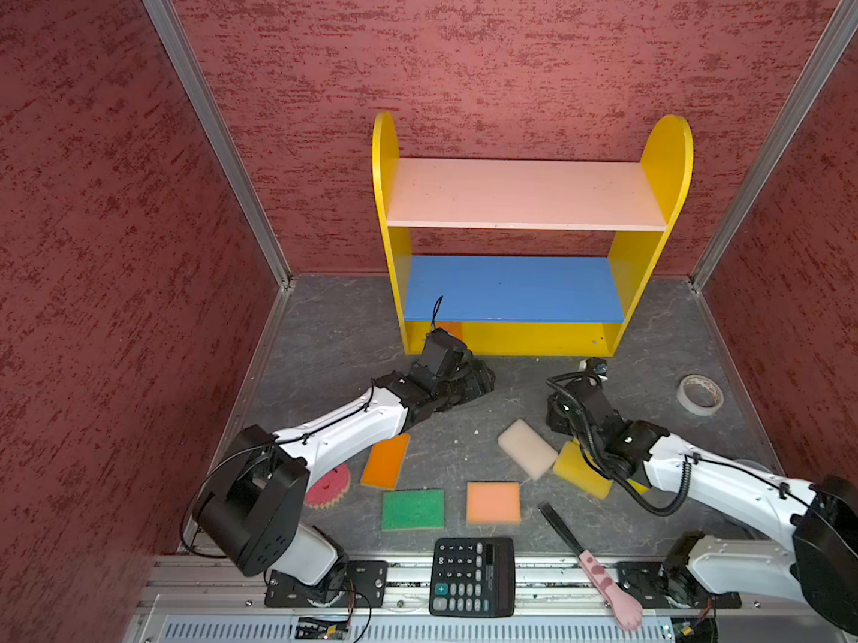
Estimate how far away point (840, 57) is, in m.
0.81
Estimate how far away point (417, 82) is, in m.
0.86
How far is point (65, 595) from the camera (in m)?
0.60
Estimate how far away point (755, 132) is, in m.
0.95
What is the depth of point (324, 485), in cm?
82.9
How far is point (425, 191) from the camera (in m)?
0.81
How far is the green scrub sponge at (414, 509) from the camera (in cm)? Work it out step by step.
True size ≈ 12.3 cm
Edges: (381, 509), (446, 509)
Size in the image = 446 - 381 = 65 px
Focal length ≈ 430 px
Depth = focal length · true size / size in the image = 430 · 12.3 / 65 = 81.4 cm
